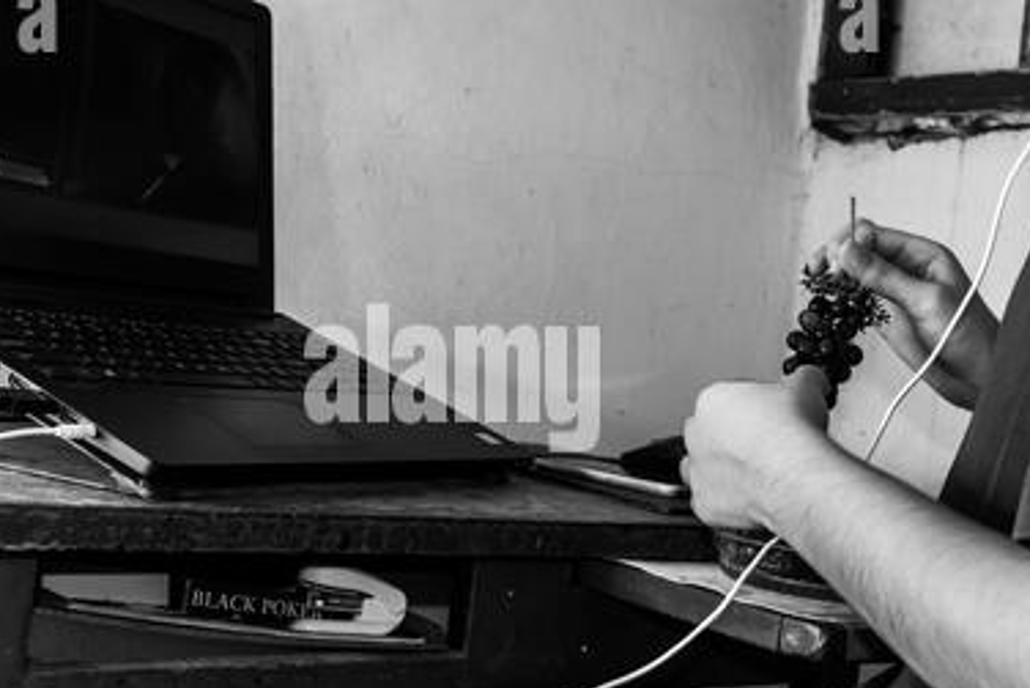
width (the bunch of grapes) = 0.2 feet
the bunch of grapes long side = 0.4 feet
